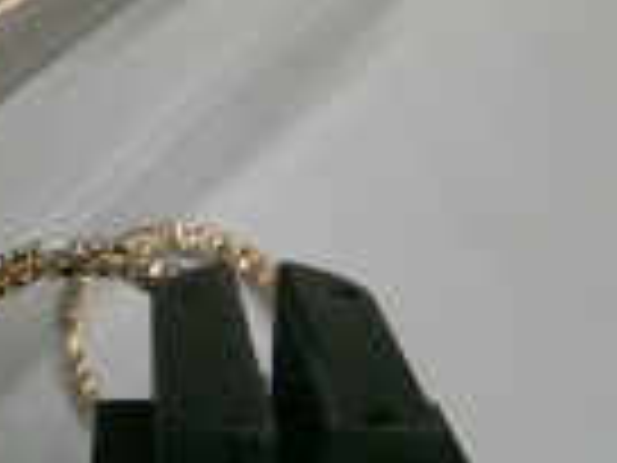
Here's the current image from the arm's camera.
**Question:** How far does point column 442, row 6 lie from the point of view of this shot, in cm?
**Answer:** 23.8 centimeters or so.

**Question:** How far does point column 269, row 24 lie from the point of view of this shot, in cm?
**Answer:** 21.5 centimeters or so.

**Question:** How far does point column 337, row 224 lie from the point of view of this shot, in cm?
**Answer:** 19.4 centimeters or so.

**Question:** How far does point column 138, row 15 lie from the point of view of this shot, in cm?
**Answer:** 20.3 centimeters or so.

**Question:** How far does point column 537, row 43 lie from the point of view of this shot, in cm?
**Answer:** 24.3 centimeters or so.

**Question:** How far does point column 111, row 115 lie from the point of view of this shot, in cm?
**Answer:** 18.7 centimeters or so.

